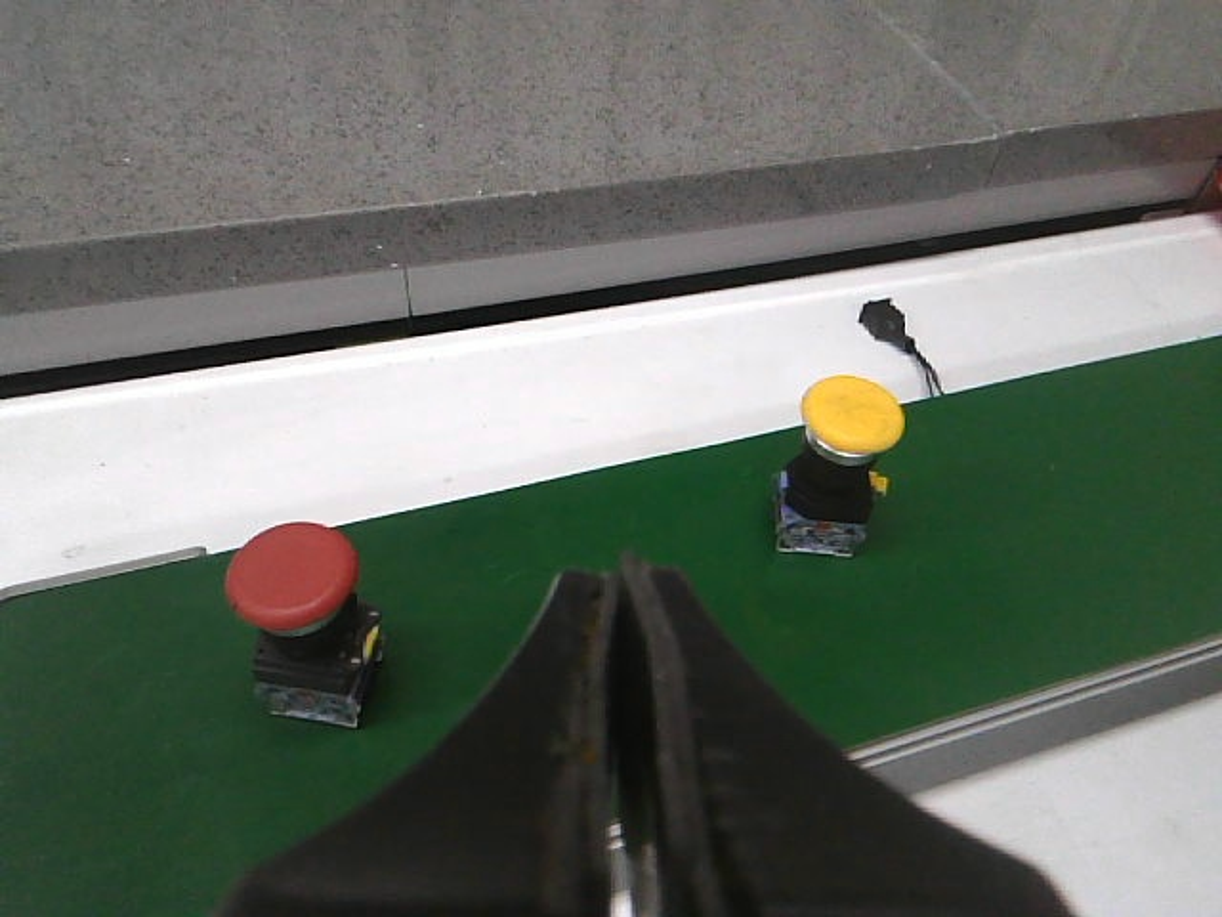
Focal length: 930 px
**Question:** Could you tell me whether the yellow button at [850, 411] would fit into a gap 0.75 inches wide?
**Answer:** No.

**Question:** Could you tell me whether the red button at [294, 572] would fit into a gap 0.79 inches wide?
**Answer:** No.

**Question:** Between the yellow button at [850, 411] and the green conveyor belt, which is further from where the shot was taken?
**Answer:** green conveyor belt

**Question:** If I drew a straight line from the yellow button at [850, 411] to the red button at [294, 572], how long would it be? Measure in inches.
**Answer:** 7.8

